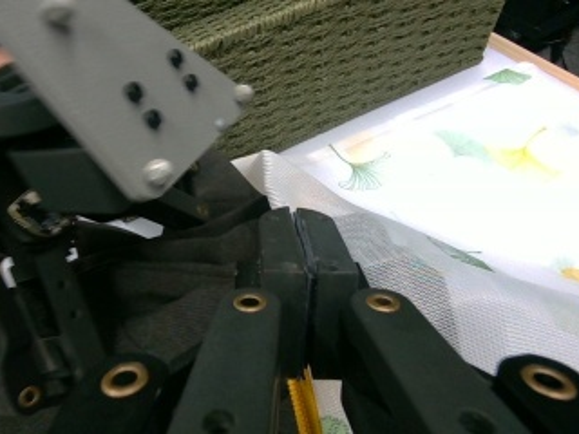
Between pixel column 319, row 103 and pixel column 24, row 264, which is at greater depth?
The more distant is pixel column 319, row 103.

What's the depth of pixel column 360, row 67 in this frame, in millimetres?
322 millimetres from the camera.

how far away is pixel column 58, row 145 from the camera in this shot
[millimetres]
About 73 millimetres.

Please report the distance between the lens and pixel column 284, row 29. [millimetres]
That's 262 millimetres.

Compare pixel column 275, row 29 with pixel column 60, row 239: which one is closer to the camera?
Pixel column 60, row 239 is closest.

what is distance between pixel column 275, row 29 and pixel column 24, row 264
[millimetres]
Around 223 millimetres, point to point.

